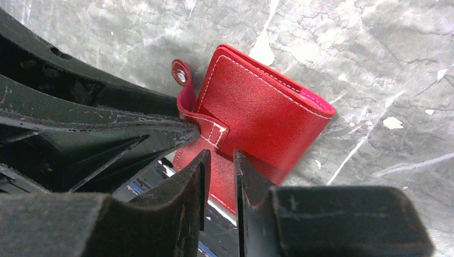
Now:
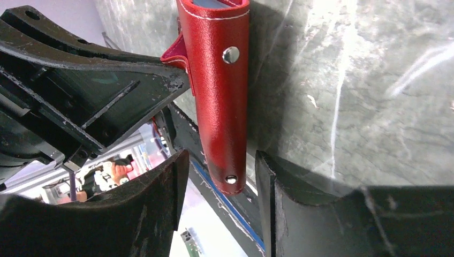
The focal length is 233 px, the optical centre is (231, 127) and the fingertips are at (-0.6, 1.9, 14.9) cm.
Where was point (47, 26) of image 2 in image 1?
[10, 26]
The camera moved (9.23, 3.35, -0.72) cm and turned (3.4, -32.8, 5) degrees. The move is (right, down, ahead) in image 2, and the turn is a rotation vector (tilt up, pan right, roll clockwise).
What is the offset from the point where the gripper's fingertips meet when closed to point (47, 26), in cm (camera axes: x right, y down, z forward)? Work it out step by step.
Match in image 1: (10, 26)
Lens distortion: small
Without the rotation = (10, 26) rotated by (-3.4, 32.8, -5) degrees = (184, 76)
Disparity in x = 184 - 47 = 137 px
Pixels from centre = 184 - 231 = -47 px
Depth = (focal length × move right - pixels from centre × move ahead) / disparity = (233 × 9.23 - (-47) × (-0.72)) / 137 = (2150.59 - 33.84) / 137 = 2116.75 / 137 = 15.5 cm
Right of the camera ≈ -12.4 cm
Down from the camera ≈ -6.8 cm
Offset = (right, down, depth) - fingertips = (-12.4, -6.8, 15.5) - (-0.6, 1.9, 14.9) = (-11.8, -8.7, 0.6) cm
Would closing now pinch that exact spot? no
